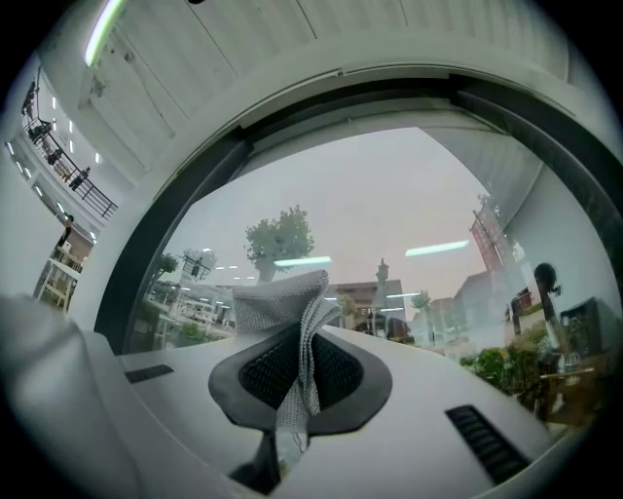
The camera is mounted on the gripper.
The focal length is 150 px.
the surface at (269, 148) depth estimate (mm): 1041
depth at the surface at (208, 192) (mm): 711
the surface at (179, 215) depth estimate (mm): 544
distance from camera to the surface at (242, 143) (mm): 964
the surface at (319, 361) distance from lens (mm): 93
